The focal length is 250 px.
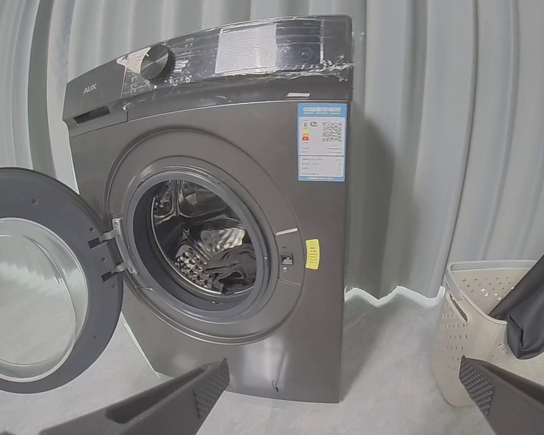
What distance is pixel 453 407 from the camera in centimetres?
43.7

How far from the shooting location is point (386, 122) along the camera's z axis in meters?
0.75

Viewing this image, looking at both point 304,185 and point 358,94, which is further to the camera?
point 358,94

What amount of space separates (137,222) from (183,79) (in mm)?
311

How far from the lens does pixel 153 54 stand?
0.36m

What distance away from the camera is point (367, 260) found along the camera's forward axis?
0.94 m

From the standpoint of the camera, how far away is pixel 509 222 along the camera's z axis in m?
0.72

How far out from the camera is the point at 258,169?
0.39 meters

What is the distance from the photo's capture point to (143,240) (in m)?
0.56

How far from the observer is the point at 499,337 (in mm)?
328

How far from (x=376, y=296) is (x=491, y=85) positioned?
964mm

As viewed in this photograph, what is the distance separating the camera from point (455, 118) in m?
0.66

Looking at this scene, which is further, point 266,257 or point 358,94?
point 358,94

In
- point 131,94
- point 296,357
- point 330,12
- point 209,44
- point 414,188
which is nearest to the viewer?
point 209,44

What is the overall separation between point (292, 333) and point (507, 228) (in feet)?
3.27

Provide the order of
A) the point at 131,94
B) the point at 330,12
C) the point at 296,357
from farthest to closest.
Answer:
the point at 330,12 > the point at 296,357 > the point at 131,94

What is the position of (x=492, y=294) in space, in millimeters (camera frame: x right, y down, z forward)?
(666, 235, 535)

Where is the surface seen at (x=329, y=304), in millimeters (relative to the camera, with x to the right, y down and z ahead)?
(102, 162, 428)

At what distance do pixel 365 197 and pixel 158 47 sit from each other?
781 mm

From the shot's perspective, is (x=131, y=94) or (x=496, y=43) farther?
(x=496, y=43)

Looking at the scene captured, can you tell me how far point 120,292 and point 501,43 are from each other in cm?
137.6

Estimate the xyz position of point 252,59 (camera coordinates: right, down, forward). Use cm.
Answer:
(-3.6, -22.0, 32.3)

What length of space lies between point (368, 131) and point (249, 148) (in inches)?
23.97
